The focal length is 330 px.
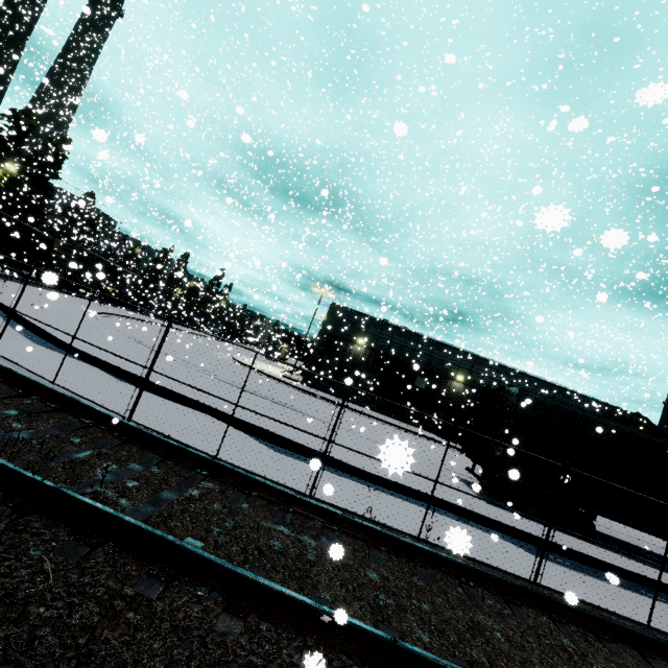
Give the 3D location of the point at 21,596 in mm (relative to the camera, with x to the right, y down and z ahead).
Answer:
(-2130, 1788, 2275)

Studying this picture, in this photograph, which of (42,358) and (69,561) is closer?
(69,561)

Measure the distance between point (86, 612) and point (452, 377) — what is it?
30513 mm

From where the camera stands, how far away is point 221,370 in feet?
68.4

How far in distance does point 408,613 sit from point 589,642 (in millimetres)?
2796

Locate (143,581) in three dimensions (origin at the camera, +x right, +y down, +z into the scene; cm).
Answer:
(-152, 197, 266)

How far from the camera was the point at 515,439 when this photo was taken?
378 inches

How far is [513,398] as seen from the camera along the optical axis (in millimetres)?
10898

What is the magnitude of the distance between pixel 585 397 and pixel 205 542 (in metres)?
35.9

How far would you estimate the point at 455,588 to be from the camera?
14.5ft

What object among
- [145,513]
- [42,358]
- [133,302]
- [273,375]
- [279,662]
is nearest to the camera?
[279,662]

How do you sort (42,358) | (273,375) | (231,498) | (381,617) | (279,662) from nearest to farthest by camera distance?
1. (279,662)
2. (381,617)
3. (231,498)
4. (42,358)
5. (273,375)

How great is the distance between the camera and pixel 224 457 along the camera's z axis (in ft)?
21.0

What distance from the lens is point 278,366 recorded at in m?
43.5

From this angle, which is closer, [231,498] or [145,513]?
[145,513]

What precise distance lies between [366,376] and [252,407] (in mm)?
19807

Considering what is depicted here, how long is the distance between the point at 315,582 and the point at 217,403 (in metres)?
7.27

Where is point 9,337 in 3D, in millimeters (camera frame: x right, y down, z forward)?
(-10347, 117, 10664)

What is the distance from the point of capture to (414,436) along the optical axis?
2412 centimetres

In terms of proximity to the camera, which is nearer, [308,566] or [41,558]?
[41,558]

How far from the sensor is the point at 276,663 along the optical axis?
95.4 inches

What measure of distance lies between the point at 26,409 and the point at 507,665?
687 cm

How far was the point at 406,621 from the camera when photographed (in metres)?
3.42
